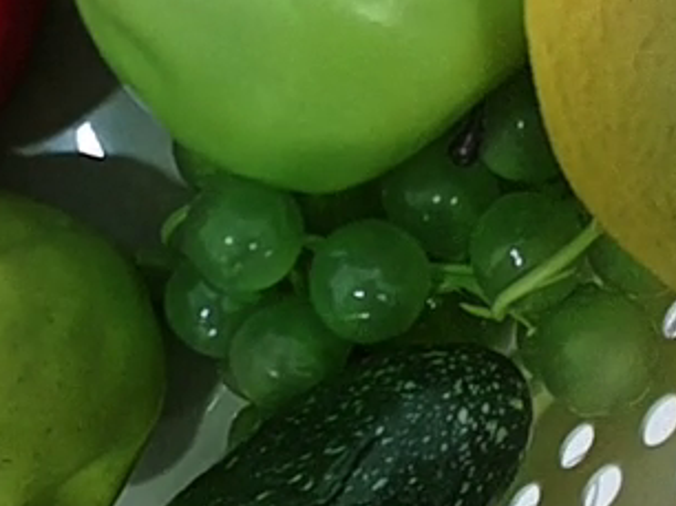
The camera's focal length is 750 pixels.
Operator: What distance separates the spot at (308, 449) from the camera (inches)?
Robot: 3.7
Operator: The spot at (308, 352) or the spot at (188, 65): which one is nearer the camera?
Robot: spot at (188, 65)
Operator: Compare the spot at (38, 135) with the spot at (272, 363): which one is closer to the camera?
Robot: spot at (272, 363)
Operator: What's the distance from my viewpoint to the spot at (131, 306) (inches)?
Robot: 4.3
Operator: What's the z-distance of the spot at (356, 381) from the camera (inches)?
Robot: 4.0
